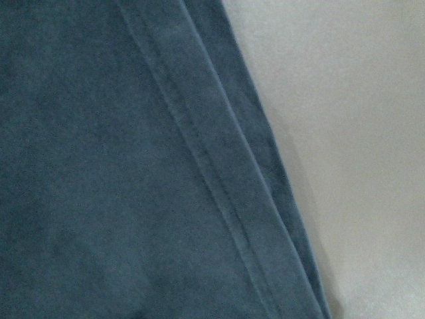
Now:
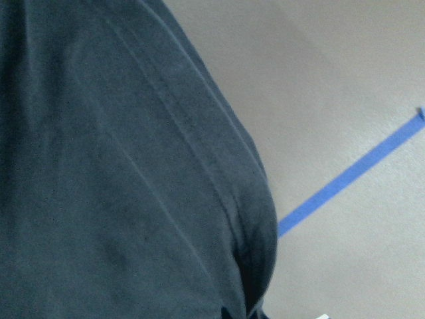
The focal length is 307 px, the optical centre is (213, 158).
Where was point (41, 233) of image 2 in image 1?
out of view
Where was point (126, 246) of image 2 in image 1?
out of view
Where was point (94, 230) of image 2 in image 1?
out of view
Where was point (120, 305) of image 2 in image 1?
out of view
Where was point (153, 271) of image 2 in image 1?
out of view
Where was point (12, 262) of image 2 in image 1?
out of view
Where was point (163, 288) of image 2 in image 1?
out of view
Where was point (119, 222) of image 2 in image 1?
out of view
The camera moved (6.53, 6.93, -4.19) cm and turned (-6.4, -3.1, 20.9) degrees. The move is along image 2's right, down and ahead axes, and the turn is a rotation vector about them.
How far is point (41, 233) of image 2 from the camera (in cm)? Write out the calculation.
Match in image 1: out of view, so can't triangulate
Depth ≈ 21.4 cm
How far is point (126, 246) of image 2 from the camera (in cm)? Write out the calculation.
Match in image 1: out of view, so can't triangulate
Depth ≈ 20.5 cm
